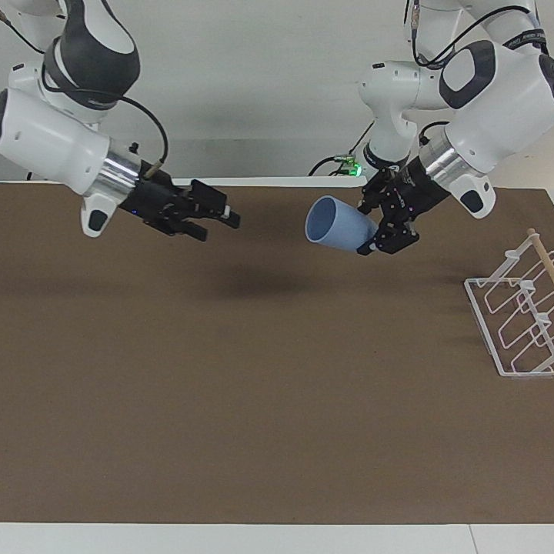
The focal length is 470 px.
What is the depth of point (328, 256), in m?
1.111
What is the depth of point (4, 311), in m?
1.007
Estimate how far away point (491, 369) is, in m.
0.947
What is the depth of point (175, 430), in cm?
86.8
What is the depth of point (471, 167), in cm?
62.1
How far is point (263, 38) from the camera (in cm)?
155.9
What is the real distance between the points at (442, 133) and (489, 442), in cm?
57.4
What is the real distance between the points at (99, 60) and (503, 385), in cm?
91.1
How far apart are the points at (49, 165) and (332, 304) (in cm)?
66.7
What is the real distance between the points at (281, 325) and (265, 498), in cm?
34.1
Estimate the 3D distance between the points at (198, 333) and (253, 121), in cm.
112.1
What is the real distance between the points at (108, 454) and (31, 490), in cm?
13.5
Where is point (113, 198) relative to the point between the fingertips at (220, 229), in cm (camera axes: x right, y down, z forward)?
-13.8, -2.8, -12.7
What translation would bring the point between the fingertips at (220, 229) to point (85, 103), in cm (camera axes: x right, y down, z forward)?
-16.8, -14.5, -15.2
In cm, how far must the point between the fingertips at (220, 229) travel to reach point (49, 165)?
27.7
